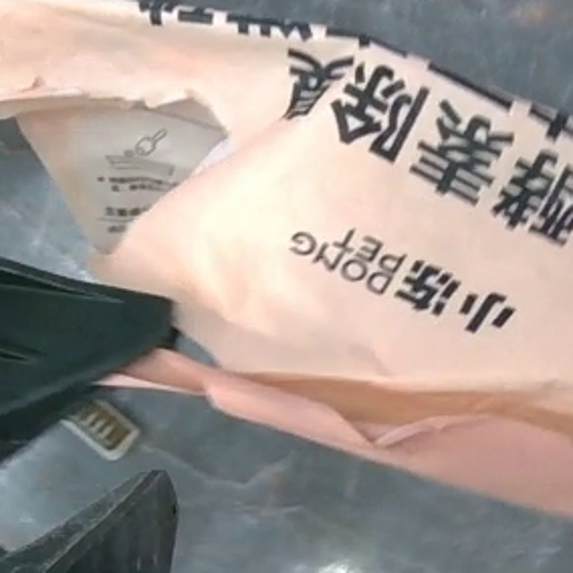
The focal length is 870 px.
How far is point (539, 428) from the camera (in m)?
0.245
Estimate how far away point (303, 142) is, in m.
0.238
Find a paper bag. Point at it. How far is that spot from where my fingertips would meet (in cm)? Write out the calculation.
Where the fingertips would meet: pixel (375, 494), depth: about 14.9 cm
Paper bag: pixel (459, 287), depth: about 23.8 cm
Forward = object depth - fingertip depth = 23.8 - 14.9 = 8.9 cm
Right of the fingertips: about 2.1 cm
Down from the fingertips: about -4.6 cm
Total distance = sqrt(forward^2 + right^2 + down^2) = sqrt(8.9^2 + 2.1^2 + (-4.6)^2) = 10.2 cm
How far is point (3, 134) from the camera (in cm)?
43.5
